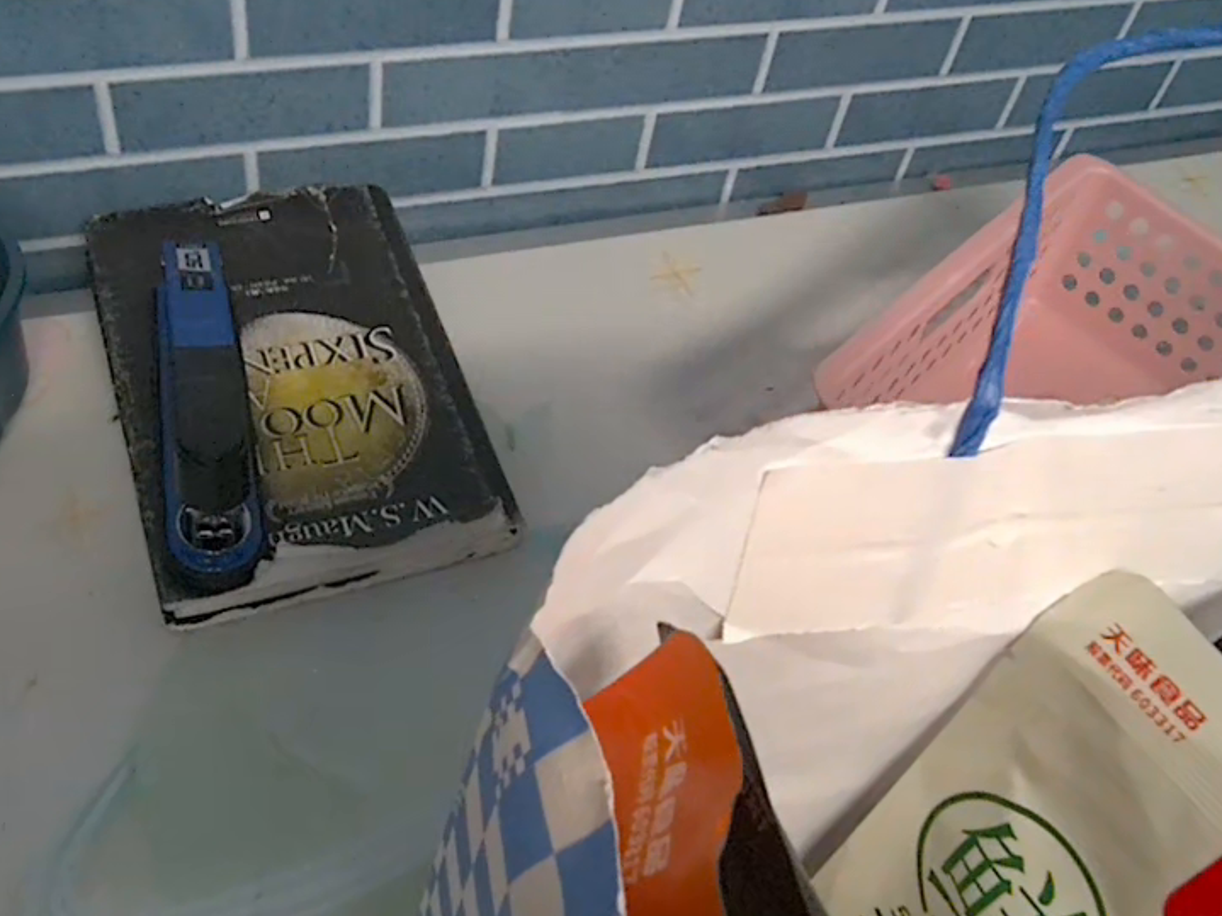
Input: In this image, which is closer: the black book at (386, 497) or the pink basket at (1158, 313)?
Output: the black book
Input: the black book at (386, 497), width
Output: 0.145 metres
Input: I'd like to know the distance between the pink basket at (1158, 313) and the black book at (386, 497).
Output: 0.393 metres
